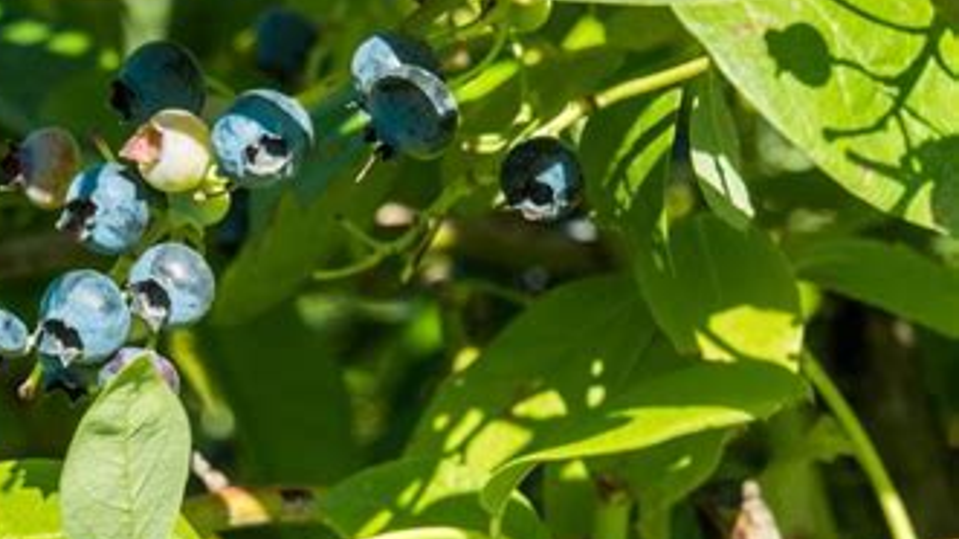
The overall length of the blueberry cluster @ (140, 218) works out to 48 mm.
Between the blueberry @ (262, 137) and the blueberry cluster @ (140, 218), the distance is 20 mm.
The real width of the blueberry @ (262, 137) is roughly 12 mm.
